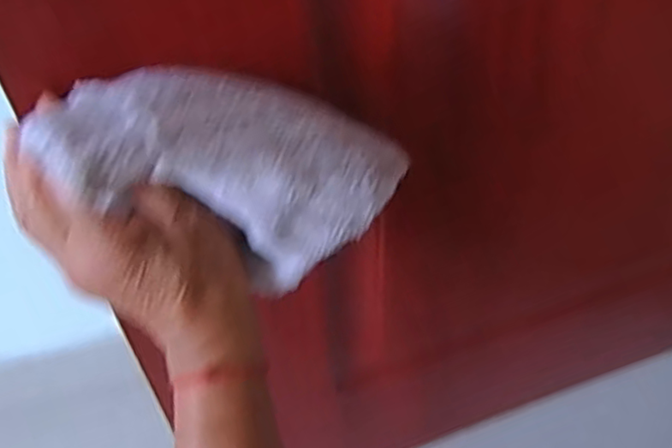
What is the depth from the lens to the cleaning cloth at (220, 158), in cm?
25.7
